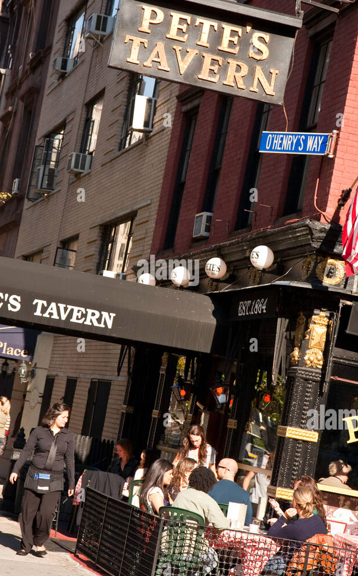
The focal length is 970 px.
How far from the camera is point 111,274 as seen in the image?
20223 mm

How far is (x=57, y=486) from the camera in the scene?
11532mm

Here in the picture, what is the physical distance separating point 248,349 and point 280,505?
2.73m

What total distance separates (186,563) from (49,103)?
896 inches

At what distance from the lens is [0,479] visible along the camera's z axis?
23.0 metres

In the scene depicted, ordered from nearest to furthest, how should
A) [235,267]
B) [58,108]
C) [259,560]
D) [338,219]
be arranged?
[259,560]
[338,219]
[235,267]
[58,108]

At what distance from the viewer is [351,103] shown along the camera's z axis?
11.7 metres

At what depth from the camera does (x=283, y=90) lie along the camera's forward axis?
10.7 meters

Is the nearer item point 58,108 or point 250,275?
point 250,275

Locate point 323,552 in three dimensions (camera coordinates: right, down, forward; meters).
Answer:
(1.38, 2.53, 9.26)

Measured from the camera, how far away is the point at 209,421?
14971 millimetres

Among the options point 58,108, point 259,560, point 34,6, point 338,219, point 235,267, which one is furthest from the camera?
point 34,6

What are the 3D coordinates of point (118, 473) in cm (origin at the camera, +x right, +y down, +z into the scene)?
(-86, 264, 1377)

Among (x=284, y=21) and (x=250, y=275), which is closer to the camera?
(x=284, y=21)

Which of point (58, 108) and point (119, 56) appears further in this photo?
point (58, 108)

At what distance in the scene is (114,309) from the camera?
1307 centimetres

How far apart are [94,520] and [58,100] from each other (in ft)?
62.9

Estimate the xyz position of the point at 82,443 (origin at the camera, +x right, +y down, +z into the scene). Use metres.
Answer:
(-1.92, 3.07, 19.08)

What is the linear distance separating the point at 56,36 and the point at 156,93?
37.9 feet

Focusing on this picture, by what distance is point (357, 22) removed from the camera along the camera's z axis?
11.9 m

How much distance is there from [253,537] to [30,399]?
1690 centimetres

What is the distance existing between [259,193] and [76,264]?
1064cm

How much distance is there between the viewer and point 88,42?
25.8 m
